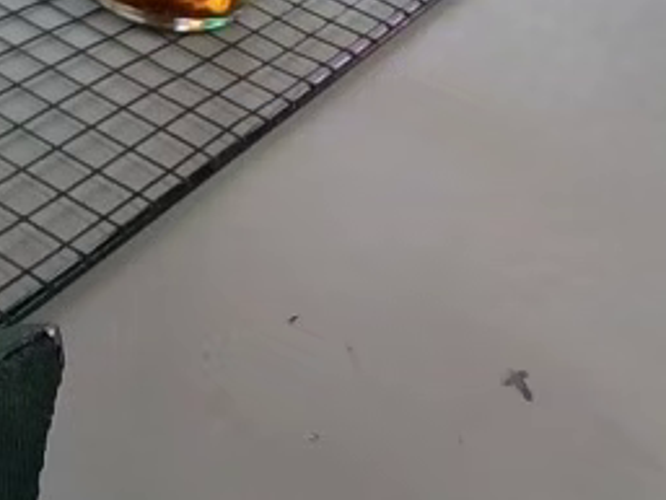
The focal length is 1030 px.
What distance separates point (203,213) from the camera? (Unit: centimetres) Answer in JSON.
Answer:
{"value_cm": 23.6}
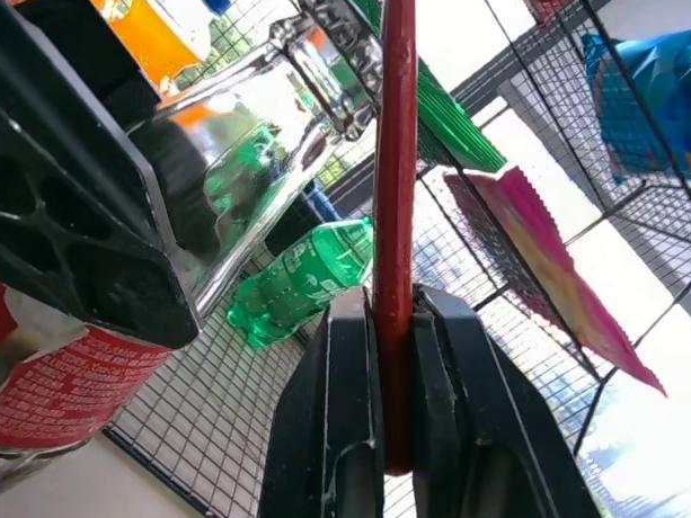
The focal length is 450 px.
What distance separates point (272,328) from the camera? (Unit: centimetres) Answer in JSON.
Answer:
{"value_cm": 38.0}
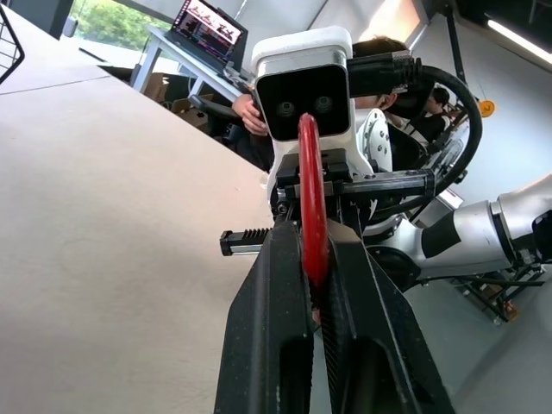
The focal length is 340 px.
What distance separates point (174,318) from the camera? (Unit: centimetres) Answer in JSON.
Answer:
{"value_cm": 26.0}
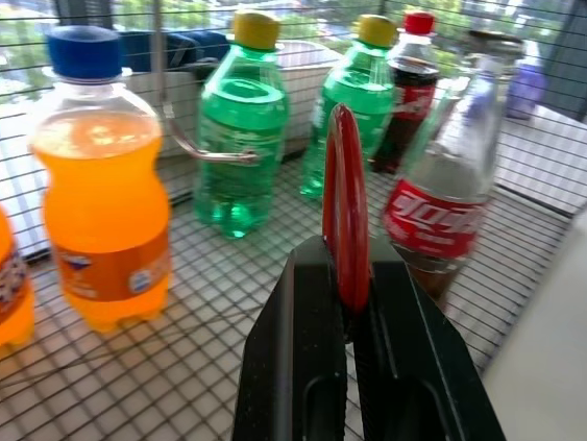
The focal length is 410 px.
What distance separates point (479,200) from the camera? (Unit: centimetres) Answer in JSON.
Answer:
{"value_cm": 19.7}
